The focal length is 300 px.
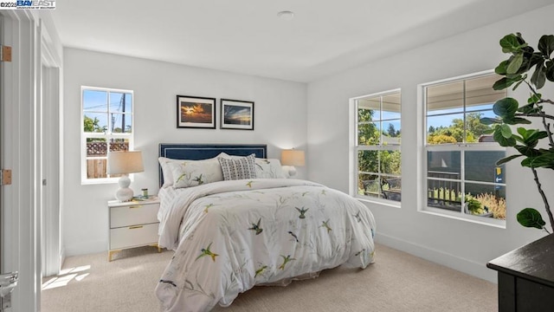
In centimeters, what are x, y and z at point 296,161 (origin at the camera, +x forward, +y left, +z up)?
(475, -31, -9)

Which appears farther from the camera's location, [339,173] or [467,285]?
[339,173]

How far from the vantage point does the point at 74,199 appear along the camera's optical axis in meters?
3.51

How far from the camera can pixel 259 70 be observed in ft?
14.7

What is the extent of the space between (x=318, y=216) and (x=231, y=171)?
1349 mm

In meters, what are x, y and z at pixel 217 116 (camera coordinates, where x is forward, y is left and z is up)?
(4.45, 0.89, 0.59)

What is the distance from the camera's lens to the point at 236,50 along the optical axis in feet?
11.8

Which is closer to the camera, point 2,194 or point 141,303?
point 2,194

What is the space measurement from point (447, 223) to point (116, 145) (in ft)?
13.2

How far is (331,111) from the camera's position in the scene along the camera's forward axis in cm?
474

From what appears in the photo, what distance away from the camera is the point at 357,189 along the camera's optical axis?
4434 mm

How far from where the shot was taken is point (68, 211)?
348 centimetres

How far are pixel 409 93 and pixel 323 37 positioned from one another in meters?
1.26

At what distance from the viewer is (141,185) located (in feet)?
12.7

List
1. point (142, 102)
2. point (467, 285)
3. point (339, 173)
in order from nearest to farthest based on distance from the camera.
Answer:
point (467, 285) < point (142, 102) < point (339, 173)

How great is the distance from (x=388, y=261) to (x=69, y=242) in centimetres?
364

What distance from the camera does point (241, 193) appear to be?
277 cm

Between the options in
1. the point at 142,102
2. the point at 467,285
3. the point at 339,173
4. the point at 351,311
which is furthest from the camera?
the point at 339,173

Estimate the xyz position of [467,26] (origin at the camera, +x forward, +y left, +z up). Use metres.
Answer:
(2.88, -1.85, 1.25)

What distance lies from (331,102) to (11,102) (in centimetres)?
388

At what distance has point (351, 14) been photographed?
2.65 meters

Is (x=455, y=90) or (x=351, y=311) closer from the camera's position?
(x=351, y=311)

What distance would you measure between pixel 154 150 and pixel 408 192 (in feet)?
10.7
